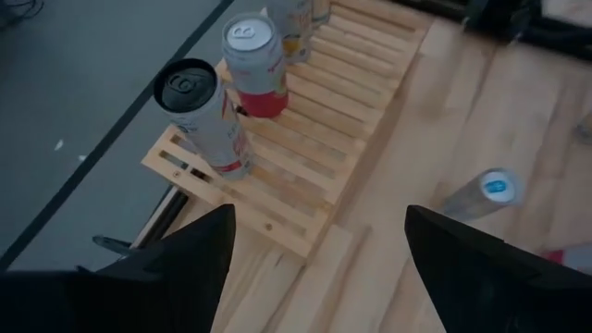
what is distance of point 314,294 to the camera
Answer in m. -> approximately 0.48 meters
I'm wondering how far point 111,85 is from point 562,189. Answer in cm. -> approximately 205 centimeters
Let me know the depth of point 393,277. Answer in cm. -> approximately 48 centimeters
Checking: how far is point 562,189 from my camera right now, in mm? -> approximately 516 millimeters
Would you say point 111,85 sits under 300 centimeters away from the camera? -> yes
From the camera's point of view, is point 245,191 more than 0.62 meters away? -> no
